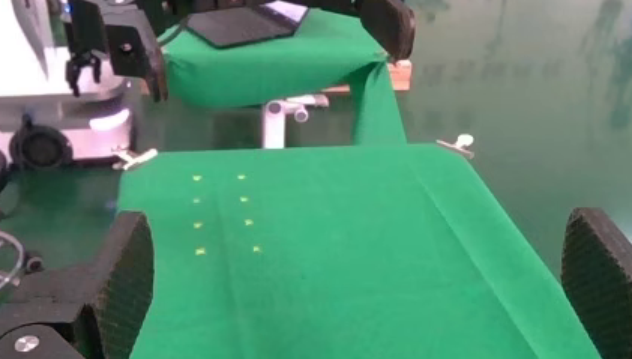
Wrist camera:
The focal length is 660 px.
Q: How far is pixel 209,59 from me, looking through this camera in centimetres? Format: JSON
A: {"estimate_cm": 141.7}
Q: distance pixel 406,349 and pixel 418,269
Use centimetres. Format: JSON
A: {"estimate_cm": 13.9}
Q: Where in the image can you see a green cloth? Format: JSON
A: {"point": [338, 274]}
